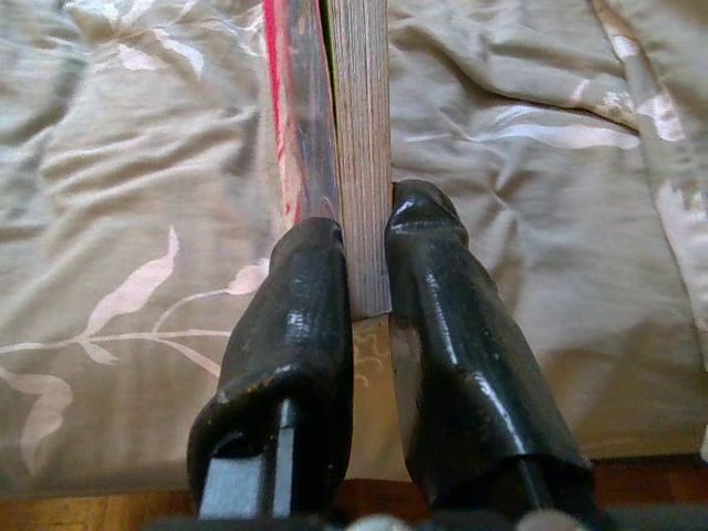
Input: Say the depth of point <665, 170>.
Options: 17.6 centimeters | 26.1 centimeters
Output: 26.1 centimeters
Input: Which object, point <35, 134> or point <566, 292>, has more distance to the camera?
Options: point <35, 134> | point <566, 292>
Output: point <35, 134>
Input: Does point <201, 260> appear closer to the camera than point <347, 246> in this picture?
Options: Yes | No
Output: No
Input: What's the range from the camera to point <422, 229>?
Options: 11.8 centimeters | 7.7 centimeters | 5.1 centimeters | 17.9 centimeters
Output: 7.7 centimeters
